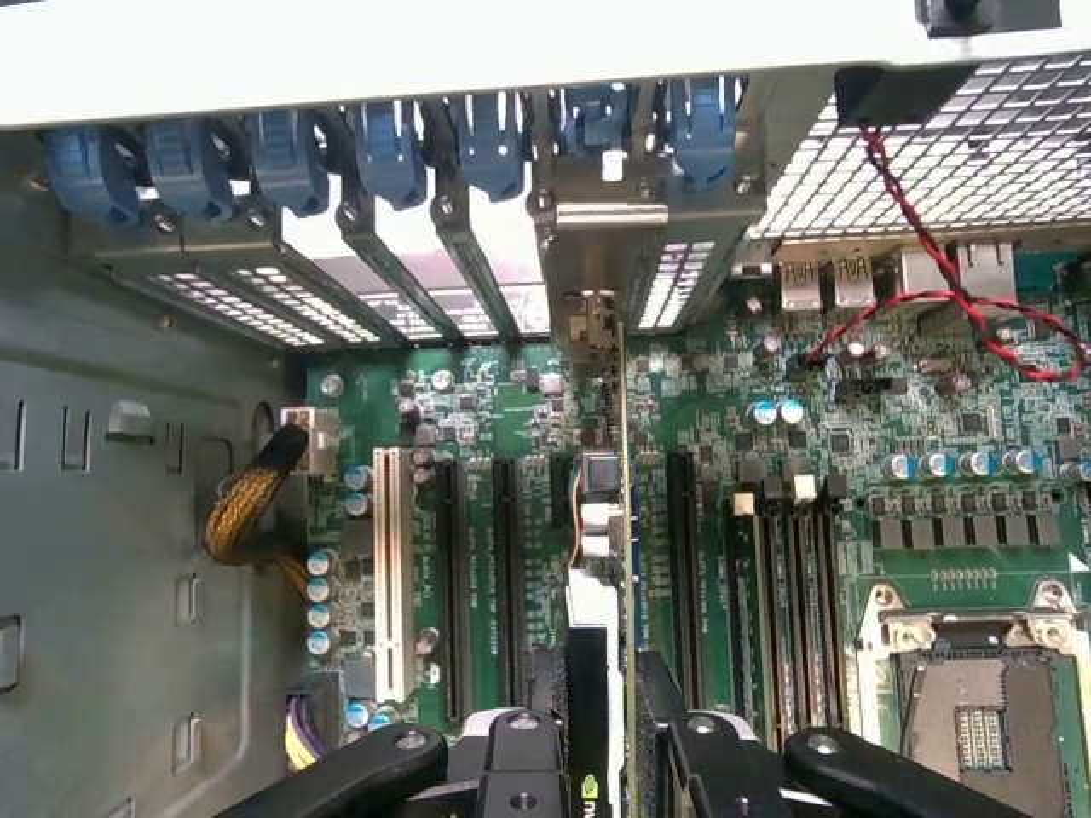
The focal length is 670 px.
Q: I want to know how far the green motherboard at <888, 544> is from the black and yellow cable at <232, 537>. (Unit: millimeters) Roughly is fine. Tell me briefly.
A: Somewhere around 208 mm.
